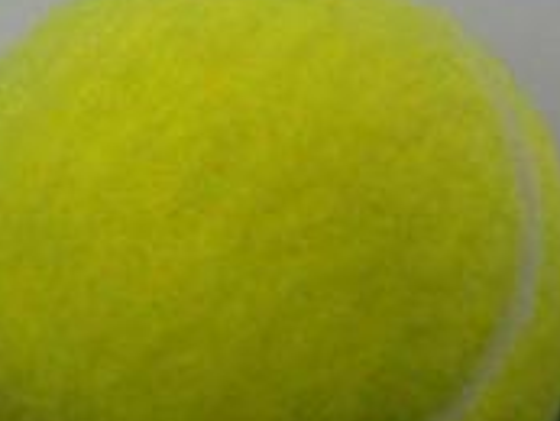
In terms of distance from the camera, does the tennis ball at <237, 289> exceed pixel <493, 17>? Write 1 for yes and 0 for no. 0
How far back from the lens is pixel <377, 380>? 0.058 m.
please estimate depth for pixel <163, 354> 0.055 m.
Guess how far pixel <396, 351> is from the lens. 0.059 m.
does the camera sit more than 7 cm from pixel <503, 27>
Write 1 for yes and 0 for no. 1
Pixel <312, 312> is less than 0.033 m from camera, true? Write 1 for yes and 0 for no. 0
